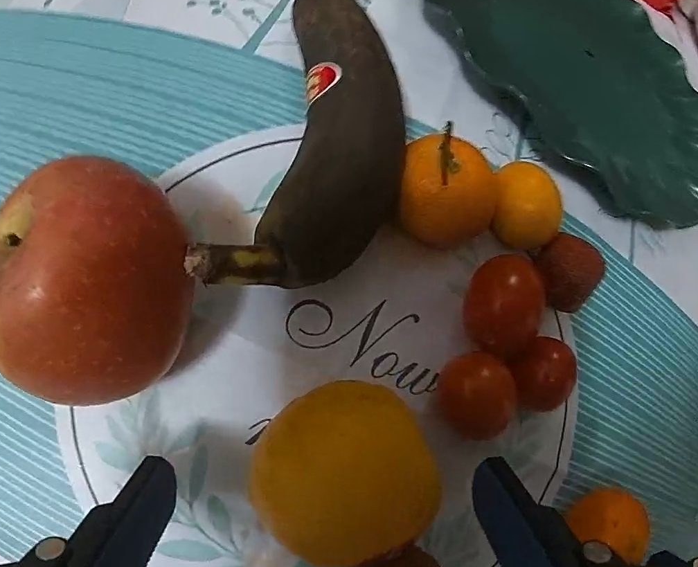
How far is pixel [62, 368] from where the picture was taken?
around 7.9 centimetres
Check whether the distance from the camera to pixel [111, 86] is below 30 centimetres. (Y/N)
Y
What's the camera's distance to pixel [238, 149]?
around 14.9 centimetres
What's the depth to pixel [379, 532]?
around 8.8 centimetres
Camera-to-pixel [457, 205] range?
around 13.1 centimetres
